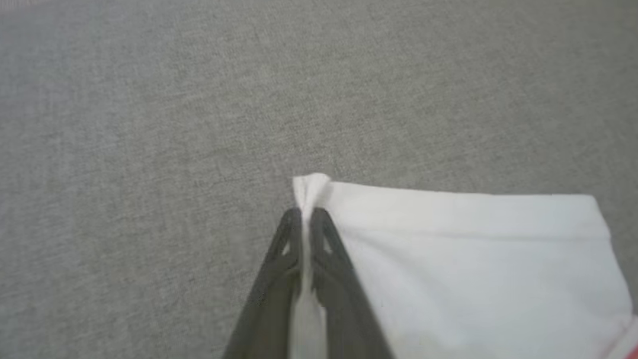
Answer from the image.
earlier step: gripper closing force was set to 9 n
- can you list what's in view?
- white cloth, dark gripper fingers, grey woven surface
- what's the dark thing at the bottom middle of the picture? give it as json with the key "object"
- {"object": "gripper fingers"}
- Determine whether the spot at pixel x=459, y=273 is positioned at a distance of less than 6 centimetres from the camera. Answer yes or no.
- no
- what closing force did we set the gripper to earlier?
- the closing force was set to 9 n.
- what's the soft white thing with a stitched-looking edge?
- a piece of white fabric
